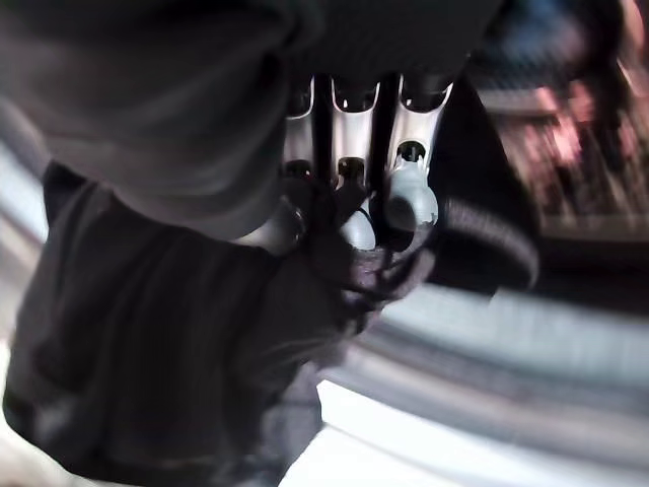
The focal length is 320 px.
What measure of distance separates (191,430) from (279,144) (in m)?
0.100

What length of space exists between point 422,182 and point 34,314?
0.143 metres

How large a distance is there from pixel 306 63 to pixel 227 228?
0.137 ft

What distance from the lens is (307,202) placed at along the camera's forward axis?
96mm

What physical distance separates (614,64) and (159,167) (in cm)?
19.1

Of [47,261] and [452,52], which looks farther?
[47,261]

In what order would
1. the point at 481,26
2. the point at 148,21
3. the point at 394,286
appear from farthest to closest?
1. the point at 394,286
2. the point at 481,26
3. the point at 148,21

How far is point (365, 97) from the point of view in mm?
81

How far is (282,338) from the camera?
100mm

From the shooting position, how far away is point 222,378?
110mm

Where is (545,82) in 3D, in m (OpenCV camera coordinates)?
(0.107, -0.080, 0.145)

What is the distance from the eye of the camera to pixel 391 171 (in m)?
0.095

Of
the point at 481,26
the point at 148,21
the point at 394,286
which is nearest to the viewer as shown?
the point at 148,21

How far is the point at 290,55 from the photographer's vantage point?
6.3cm

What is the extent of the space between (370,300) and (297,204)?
0.037 m

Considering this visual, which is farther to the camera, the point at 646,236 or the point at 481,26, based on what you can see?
the point at 646,236

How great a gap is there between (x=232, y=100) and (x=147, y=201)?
0.093ft

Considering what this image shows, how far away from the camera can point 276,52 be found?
56 millimetres

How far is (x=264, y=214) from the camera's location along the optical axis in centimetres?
8.4

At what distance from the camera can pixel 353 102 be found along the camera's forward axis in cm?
8.3

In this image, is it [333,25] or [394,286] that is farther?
[394,286]

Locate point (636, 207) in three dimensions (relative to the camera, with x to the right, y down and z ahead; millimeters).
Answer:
(152, -24, 148)

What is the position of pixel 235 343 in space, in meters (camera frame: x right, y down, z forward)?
(-0.025, 0.028, 0.107)
